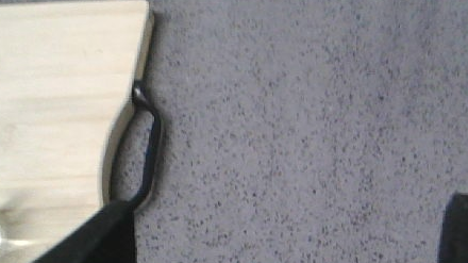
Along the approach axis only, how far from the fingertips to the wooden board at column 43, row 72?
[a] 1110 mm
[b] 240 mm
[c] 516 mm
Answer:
b
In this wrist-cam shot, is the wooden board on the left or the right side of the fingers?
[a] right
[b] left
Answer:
b
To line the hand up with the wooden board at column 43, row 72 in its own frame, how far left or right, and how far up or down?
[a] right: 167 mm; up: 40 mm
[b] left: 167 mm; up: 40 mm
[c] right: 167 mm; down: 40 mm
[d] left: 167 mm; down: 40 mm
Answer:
d
